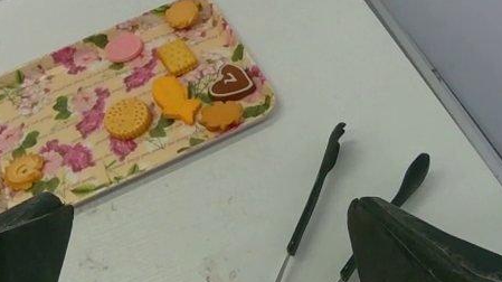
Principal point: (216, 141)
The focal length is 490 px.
Taking the point where the gripper's fingers meet when closed as the origin, give the x, y, z location of the orange cookie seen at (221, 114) in mm along the camera axes, x right, y down, z forward.
(8, -44, 330)

